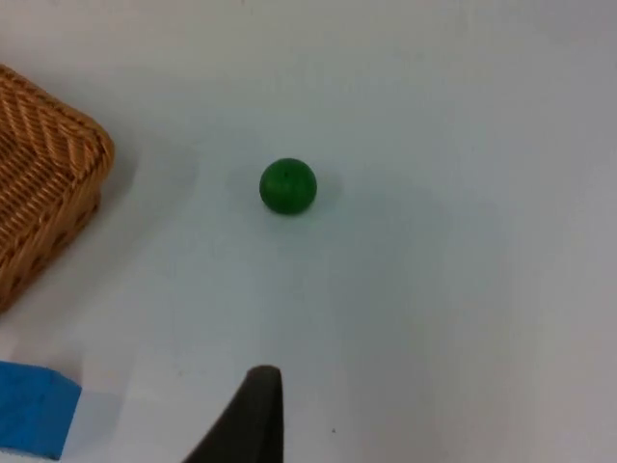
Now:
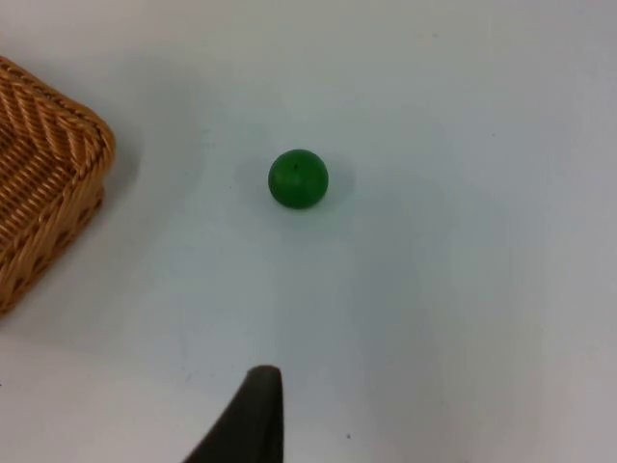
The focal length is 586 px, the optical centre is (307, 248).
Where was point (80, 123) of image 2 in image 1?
[80, 131]
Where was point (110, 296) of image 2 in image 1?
[105, 296]
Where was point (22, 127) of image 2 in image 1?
[23, 135]
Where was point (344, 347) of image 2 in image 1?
[330, 347]
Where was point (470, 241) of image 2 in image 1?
[452, 247]
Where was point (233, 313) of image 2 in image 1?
[224, 313]
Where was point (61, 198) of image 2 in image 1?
[60, 201]
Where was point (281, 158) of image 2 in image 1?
[272, 166]
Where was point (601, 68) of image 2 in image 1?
[578, 85]
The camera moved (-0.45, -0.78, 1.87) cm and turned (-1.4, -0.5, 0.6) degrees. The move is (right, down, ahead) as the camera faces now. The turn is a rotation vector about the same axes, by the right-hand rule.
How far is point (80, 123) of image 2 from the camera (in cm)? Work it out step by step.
In image 1: (80, 131)
Lens distortion: small
Corrected for the turn = (80, 131) rotated by (1.4, 0.5, -0.6) degrees = (83, 119)
Shift in y = 119 − 123 = -4 px, too small to triangulate
Depth ≈ 40.7 cm
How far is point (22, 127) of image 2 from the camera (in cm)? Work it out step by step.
In image 1: (23, 135)
Lens distortion: small
Corrected for the turn = (23, 135) rotated by (1.4, 0.5, -0.6) degrees = (27, 124)
Shift in x = 27 − 22 = 5 px, too small to triangulate
Depth ≈ 46.2 cm
